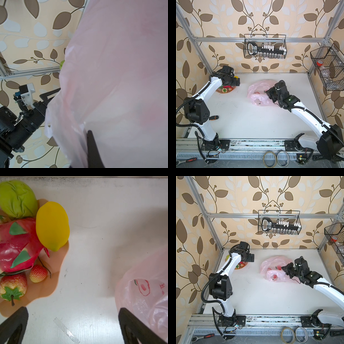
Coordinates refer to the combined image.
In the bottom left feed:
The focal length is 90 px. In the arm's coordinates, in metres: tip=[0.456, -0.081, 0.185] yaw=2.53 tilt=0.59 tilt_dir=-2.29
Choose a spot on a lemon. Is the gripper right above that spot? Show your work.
Lemon: at (52, 225)
Where the gripper would land: (67, 287)
Offset right in the picture ≈ -0.030 m
Offset up in the picture ≈ 0.110 m
Picture right, in the arm's axes = (cos(yaw), sin(yaw)) = (cos(2.53), sin(2.53)) = (-0.819, 0.574)
Picture up, in the arm's axes = (-sin(yaw), cos(yaw)) = (-0.574, -0.819)
Move = offset right × picture right + offset up × picture up = -0.030 × (-0.819, 0.574) + 0.110 × (-0.574, -0.819) = (-0.039, -0.107) m
New position = tip + move = (0.456, -0.081) + (-0.039, -0.107) = (0.417, -0.188) m
Distance to move = √((-0.039)² + (-0.107)²) = 0.114 m
Lined up (within 0.02 m)? 0.114 ≥ 0.02, so no
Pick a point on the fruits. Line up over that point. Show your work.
Fruits: at (9, 248)
Where the gripper would land: (67, 287)
Offset right in the picture ≈ -0.104 m
Offset up in the picture ≈ 0.076 m
Picture right, in the arm's axes = (cos(yaw), sin(yaw)) = (cos(2.53), sin(2.53)) = (-0.819, 0.574)
Picture up, in the arm's axes = (-sin(yaw), cos(yaw)) = (-0.574, -0.819)
Move = offset right × picture right + offset up × picture up = -0.104 × (-0.819, 0.574) + 0.076 × (-0.574, -0.819) = (0.042, -0.122) m
New position = tip + move = (0.456, -0.081) + (0.042, -0.122) = (0.498, -0.203) m
Distance to move = √(0.042² + (-0.122)²) = 0.129 m
Already lined up (within 0.02 m)? 0.129 ≥ 0.02, so no
